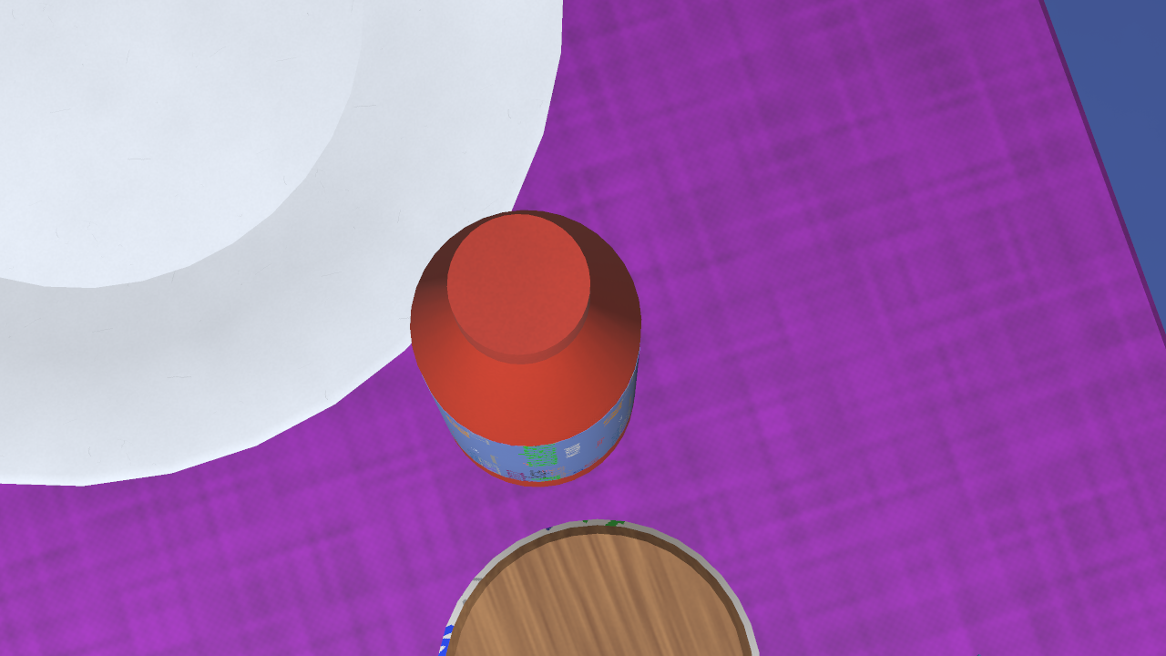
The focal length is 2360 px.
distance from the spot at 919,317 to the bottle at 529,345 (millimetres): 191
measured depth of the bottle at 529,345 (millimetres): 491
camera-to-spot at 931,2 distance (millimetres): 666
